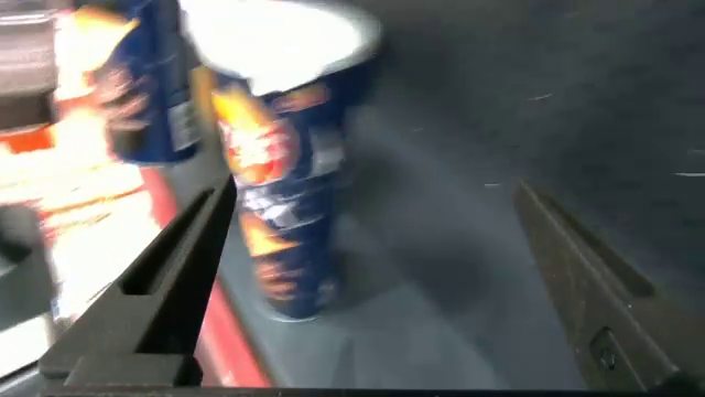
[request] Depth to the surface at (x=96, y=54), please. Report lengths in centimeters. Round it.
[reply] 26
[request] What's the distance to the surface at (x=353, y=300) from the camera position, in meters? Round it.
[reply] 0.29
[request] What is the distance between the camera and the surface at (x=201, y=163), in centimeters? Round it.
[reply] 38
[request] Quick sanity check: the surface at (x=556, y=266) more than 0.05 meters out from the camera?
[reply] yes
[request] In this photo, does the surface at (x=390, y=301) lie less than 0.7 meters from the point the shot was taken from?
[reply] yes
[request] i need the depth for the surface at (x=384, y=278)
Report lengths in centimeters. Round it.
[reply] 31
